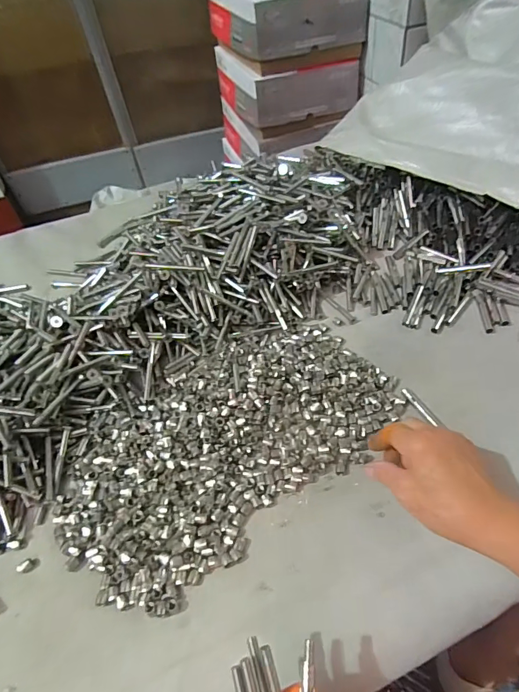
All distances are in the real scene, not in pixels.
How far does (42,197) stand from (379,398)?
1.532m

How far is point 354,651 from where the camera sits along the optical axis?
31.6cm

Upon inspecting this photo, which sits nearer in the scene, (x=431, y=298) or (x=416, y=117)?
(x=431, y=298)

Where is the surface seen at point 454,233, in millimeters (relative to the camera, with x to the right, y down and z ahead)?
(288, -163, 617)

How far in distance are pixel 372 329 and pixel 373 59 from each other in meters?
0.889

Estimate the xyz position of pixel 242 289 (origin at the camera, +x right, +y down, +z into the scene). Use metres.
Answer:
(-0.020, -0.070, 0.551)

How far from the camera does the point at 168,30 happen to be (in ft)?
4.542

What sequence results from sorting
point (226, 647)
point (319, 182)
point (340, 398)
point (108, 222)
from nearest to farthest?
1. point (226, 647)
2. point (340, 398)
3. point (319, 182)
4. point (108, 222)

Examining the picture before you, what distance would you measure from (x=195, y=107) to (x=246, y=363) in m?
1.337

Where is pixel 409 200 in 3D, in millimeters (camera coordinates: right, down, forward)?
(239, -229, 674)

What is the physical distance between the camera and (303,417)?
1.488ft

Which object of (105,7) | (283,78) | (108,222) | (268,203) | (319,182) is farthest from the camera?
(105,7)

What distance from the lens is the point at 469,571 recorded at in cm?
33.5

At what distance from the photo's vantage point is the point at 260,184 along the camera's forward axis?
647 millimetres

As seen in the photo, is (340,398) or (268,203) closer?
(340,398)

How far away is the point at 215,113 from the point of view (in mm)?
1560

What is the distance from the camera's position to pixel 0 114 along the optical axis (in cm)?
141.9

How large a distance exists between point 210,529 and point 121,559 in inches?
3.31

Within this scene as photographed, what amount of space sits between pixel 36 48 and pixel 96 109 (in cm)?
21.5

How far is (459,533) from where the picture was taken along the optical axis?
0.292 meters

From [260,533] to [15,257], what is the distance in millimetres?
642

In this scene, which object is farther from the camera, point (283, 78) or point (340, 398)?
point (283, 78)

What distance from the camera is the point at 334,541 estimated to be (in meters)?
0.378
